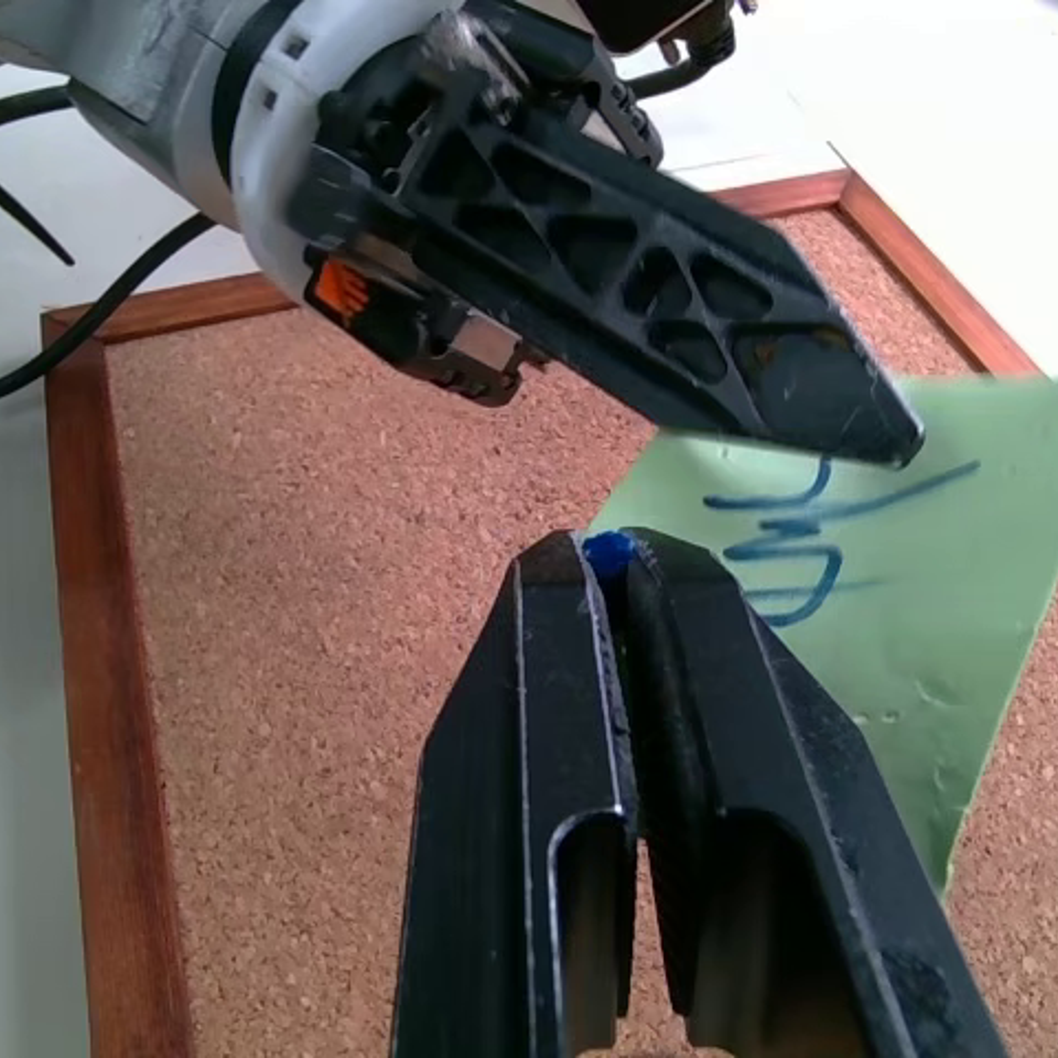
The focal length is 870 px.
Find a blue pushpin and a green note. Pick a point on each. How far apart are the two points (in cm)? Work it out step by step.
Blue pushpin: pixel (607, 554), depth: about 8.9 cm
Green note: pixel (895, 554), depth: about 11.5 cm
Difference across the image: about 4.2 cm
Depth difference = 11.5 - 8.9 = 2.6 cm
Distance = sqrt(difference across the image^2 + depth difference^2) = sqrt(4.2^2 + 2.6^2) = 4.9 cm
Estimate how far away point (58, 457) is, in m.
0.239
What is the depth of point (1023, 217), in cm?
31.5
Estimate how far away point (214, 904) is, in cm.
17.7
